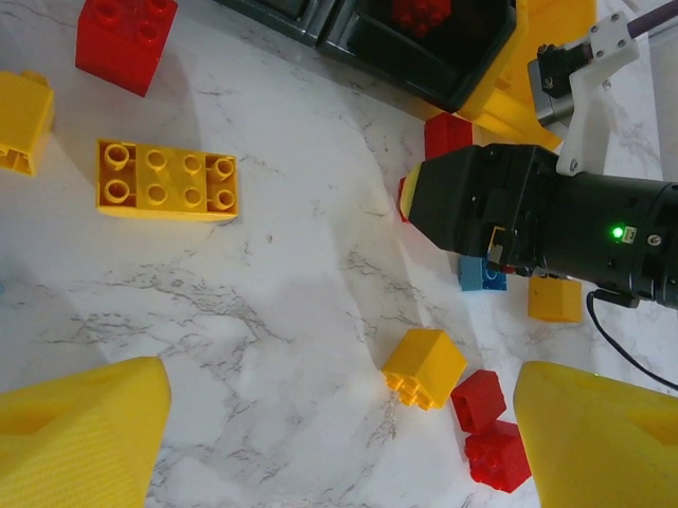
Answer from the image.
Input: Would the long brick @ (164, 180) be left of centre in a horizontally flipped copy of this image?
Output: No
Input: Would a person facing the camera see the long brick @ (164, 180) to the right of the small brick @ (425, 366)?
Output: Yes
